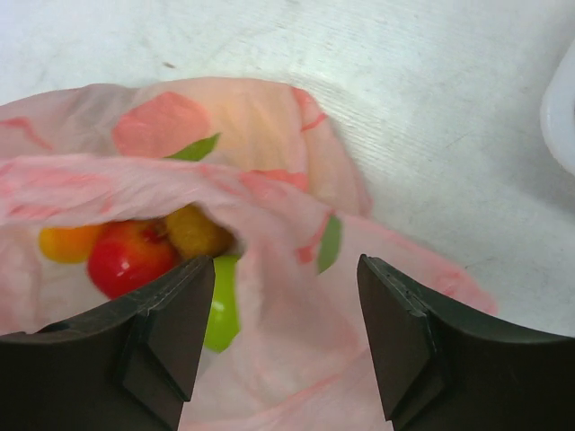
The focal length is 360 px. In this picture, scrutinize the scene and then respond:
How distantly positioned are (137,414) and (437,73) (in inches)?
11.60

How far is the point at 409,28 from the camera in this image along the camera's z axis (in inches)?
10.96

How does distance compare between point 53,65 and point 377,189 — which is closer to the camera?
point 377,189

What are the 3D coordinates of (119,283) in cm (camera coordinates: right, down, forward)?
(-14.0, 5.8, 29.6)

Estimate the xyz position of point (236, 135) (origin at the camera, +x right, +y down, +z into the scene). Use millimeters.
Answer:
(-38, -61, 272)

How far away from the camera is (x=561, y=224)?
0.26 metres

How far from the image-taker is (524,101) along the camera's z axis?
262 mm

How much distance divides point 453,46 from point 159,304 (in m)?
0.29

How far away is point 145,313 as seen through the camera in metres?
0.08

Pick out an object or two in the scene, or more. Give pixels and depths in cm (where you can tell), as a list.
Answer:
- red apple (130, 257): 29.4 cm
- bag (296, 359)
- green apple (220, 310): 26.1 cm

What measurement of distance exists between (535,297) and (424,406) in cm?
25.4

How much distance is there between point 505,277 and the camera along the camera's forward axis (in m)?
0.28

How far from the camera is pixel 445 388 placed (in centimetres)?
6.8

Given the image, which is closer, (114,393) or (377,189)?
(114,393)

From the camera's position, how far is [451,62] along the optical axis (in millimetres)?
273

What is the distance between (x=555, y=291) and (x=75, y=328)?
32.0 cm

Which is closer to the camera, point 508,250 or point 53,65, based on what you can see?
point 508,250

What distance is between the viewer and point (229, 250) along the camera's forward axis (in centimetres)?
31.5
